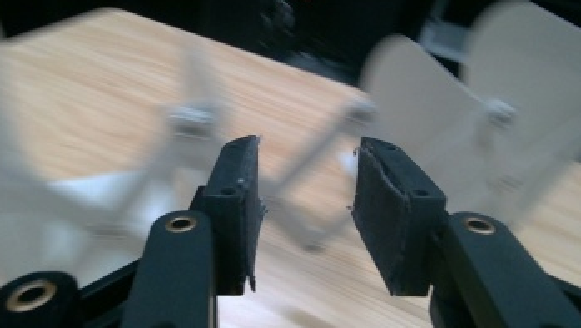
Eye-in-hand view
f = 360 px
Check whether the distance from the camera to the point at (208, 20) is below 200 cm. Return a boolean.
true
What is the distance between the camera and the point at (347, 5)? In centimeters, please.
162.0 cm
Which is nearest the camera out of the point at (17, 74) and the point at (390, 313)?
the point at (390, 313)
